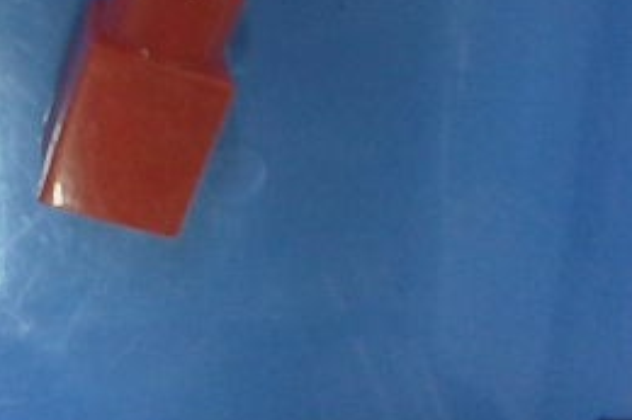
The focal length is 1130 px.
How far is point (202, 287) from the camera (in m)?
0.27
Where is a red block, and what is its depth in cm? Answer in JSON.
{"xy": [149, 86], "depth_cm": 21.8}
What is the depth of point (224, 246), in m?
0.27
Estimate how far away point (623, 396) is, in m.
0.29
